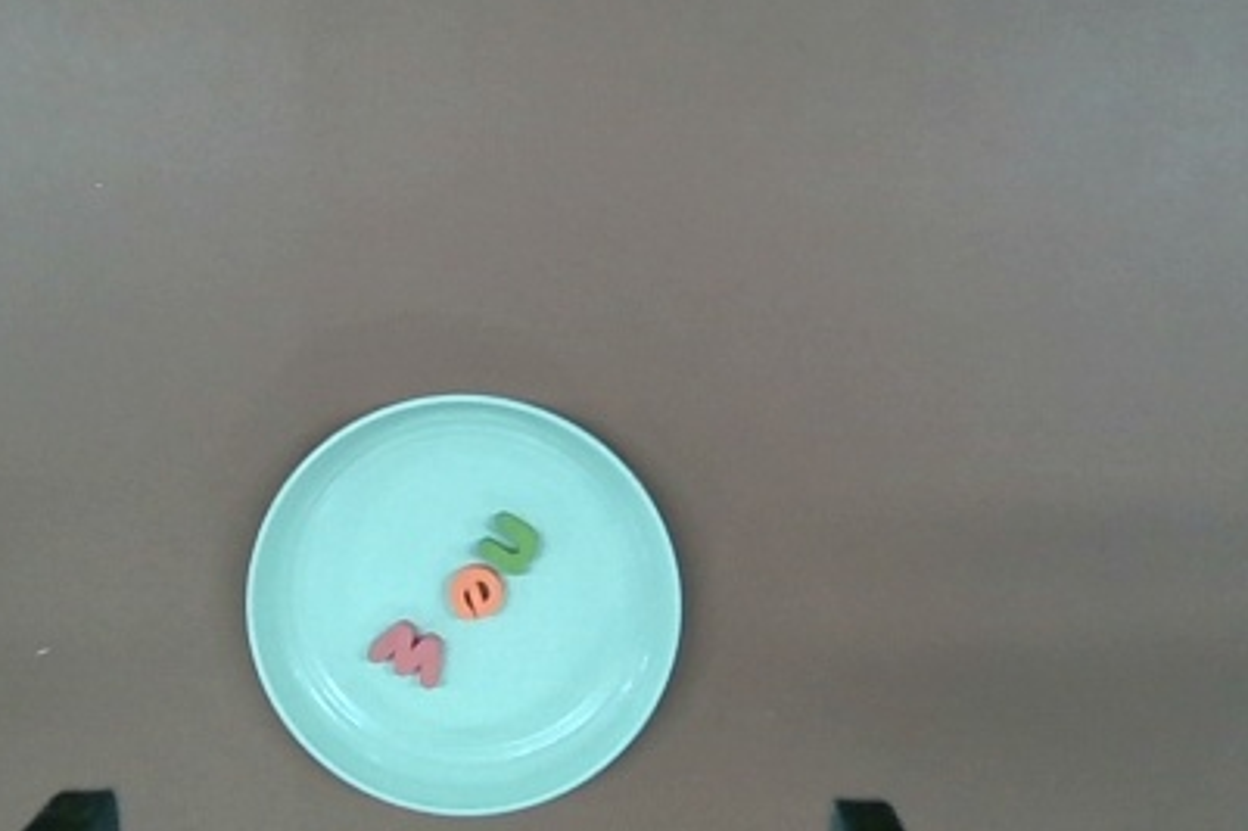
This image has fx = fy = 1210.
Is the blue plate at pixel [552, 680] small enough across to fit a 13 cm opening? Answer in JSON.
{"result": false}
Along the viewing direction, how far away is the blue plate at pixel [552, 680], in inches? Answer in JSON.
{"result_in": 22.7}
